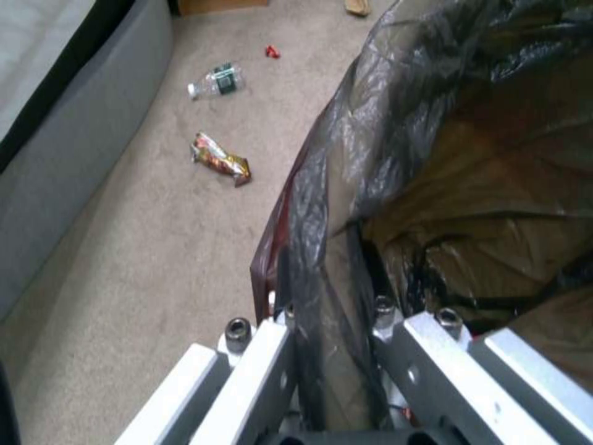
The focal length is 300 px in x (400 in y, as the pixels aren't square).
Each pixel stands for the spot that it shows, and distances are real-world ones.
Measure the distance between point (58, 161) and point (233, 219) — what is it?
1.336ft

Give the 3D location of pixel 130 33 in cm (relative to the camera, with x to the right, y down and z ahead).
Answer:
(-49.8, -43.4, 91.0)

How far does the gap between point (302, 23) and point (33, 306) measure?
1.155 meters

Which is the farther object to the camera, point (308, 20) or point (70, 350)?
point (308, 20)

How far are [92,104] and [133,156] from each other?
170 millimetres

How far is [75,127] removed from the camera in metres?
0.723

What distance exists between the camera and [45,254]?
68.9 centimetres

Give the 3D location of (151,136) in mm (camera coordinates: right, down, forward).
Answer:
(-462, -217, 974)

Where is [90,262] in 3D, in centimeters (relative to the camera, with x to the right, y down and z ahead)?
(-45.8, 5.9, 67.8)

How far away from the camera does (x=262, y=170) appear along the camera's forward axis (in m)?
0.802

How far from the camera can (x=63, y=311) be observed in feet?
2.024

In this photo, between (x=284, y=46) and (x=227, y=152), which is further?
(x=284, y=46)

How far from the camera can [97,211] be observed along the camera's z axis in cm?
77.1

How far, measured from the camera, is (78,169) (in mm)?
750

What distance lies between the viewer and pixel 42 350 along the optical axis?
0.572 metres

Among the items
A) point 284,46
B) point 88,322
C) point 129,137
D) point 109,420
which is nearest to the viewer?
point 109,420

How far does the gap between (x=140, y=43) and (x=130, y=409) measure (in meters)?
0.841

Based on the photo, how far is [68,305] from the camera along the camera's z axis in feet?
2.050

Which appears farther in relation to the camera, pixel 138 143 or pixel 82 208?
pixel 138 143

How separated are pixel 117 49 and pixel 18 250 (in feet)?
1.539

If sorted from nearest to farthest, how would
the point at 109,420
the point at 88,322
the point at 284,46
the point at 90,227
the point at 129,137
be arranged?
the point at 109,420 → the point at 88,322 → the point at 90,227 → the point at 129,137 → the point at 284,46

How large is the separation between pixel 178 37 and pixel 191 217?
856 mm

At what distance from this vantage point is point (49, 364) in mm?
556
